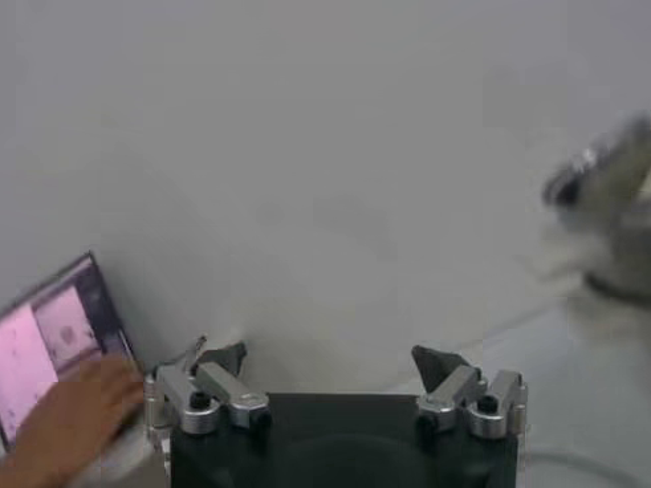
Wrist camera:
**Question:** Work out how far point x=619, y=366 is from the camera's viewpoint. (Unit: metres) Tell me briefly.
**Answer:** From where the picture was taken, point x=619, y=366 is about 0.463 metres away.

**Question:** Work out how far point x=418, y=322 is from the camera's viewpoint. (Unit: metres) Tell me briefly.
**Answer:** From where the picture was taken, point x=418, y=322 is about 0.690 metres away.

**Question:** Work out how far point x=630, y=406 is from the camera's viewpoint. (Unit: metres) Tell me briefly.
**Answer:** From where the picture was taken, point x=630, y=406 is about 0.410 metres away.

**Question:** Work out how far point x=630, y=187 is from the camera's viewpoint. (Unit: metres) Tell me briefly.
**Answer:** From where the picture was taken, point x=630, y=187 is about 0.410 metres away.

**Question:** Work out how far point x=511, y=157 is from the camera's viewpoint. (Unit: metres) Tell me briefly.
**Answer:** From where the picture was taken, point x=511, y=157 is about 0.625 metres away.

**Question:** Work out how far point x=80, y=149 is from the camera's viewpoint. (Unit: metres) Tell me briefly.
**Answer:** From where the picture was taken, point x=80, y=149 is about 0.757 metres away.

